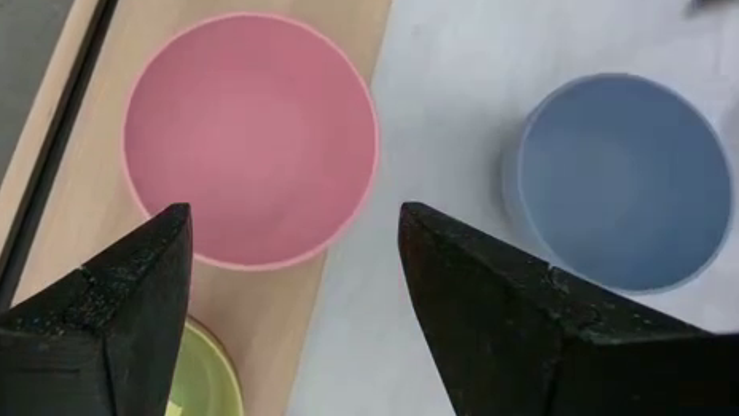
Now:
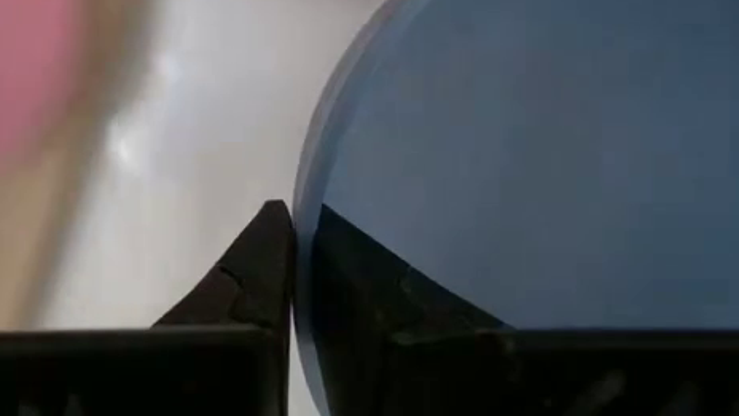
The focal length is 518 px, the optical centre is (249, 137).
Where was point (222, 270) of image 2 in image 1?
on the gripper
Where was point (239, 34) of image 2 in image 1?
[417, 149]
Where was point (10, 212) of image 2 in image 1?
[284, 296]
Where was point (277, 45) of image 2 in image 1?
[447, 155]
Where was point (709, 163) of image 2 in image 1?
out of view
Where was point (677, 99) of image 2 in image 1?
out of view
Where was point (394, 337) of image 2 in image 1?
on the gripper
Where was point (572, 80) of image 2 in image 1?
out of view
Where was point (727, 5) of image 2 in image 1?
out of view
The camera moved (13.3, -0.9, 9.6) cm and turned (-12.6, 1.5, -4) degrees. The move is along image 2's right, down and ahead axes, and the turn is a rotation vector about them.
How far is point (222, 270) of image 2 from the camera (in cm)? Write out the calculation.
Match in image 1: it moves with the camera, so can't triangulate
Estimated depth ≈ 7.4 cm
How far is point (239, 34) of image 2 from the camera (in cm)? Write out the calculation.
Match in image 1: (417, 149)
Lens distortion: small
Corrected for the turn = (417, 149) rotated by (12.6, -1.5, 4) degrees = (408, 46)
Disparity in x = 408 − 239 = 169 px
Pixels from centre = 408 − 249 = 159 px
Depth = (focal length × move right − pixels from centre × move ahead) ÷ disparity = (518 × 13.3 − 159 × 9.6) ÷ 169 = (6889.4 − 1526.4) ÷ 169 = 5363 ÷ 169 = 31.7 cm
